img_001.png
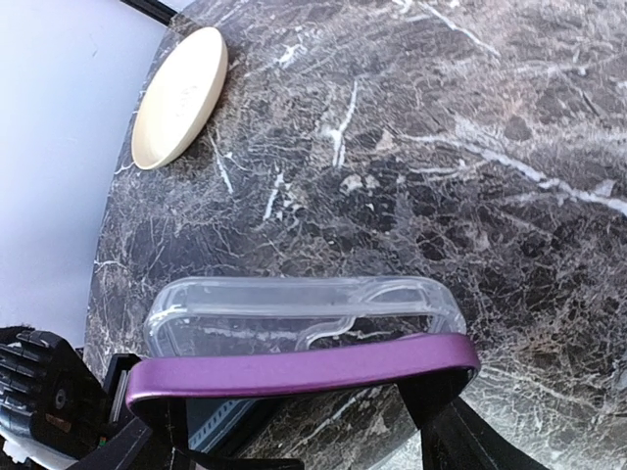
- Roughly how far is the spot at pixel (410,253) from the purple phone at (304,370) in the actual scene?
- The distance is about 14.3 centimeters.
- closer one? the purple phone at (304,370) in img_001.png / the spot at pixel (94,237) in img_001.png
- The purple phone at (304,370) in img_001.png.
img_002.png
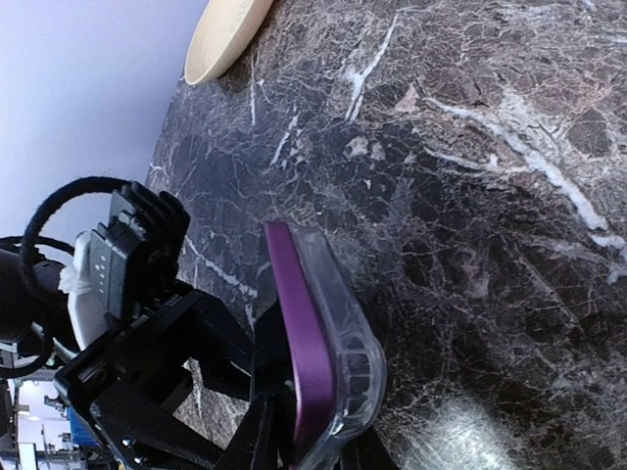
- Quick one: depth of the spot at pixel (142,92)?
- 53.3 centimeters.
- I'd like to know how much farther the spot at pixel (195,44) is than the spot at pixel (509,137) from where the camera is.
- Approximately 28.2 centimeters.
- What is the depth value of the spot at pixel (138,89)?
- Estimated at 52.8 centimeters.
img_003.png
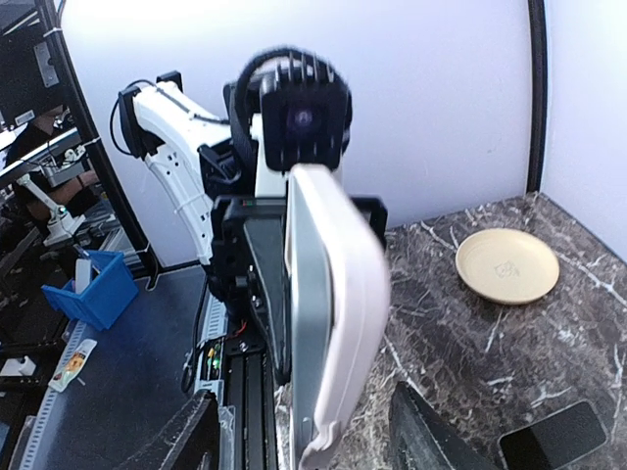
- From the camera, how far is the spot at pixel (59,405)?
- Somewhere near 47.2 centimeters.
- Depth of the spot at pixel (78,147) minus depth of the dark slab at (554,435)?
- The spot at pixel (78,147) sits 41.4 centimeters further back.
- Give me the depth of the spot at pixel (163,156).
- The spot at pixel (163,156) sits about 45.5 centimeters away.
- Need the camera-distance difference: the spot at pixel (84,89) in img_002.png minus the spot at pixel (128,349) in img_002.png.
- I'd say 33.7 centimeters.
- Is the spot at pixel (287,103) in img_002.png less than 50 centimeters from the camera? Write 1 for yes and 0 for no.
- 1
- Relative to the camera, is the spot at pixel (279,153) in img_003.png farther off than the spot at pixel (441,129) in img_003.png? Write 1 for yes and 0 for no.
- 0
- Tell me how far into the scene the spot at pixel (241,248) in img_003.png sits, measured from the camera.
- About 19.3 centimeters.
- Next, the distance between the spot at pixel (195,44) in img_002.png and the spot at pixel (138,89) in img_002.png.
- 21.2 centimeters
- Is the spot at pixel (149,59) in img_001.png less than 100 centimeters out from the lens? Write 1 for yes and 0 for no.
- 1
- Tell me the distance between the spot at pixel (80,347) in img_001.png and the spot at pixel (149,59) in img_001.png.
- ~59.9 centimeters
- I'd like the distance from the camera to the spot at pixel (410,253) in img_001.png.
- Somewhere near 18.5 centimeters.
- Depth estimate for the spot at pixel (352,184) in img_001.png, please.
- It's 21.9 centimeters away.
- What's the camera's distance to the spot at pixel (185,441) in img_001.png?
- Approximately 7.1 centimeters.
